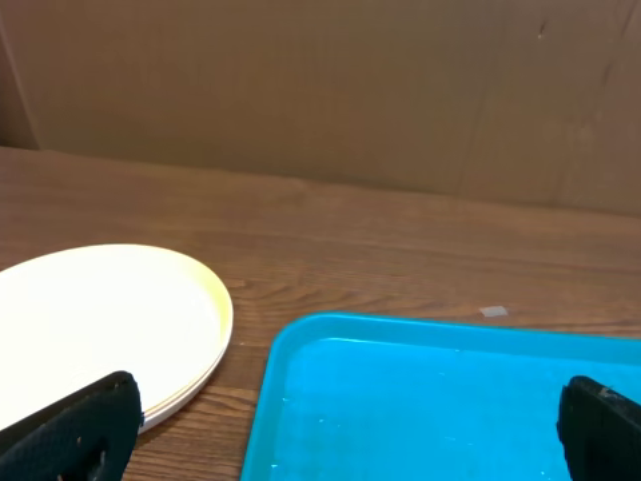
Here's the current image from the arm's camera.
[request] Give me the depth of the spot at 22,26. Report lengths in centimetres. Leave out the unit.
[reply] 55.3
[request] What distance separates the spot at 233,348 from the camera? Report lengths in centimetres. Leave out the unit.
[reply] 33.2
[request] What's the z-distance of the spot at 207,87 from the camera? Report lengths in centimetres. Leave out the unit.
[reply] 57.0
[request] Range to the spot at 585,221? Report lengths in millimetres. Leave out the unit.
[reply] 576
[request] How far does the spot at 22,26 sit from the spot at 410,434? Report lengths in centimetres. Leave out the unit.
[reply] 63.7
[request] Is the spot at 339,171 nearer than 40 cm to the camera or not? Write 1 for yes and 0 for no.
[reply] 0
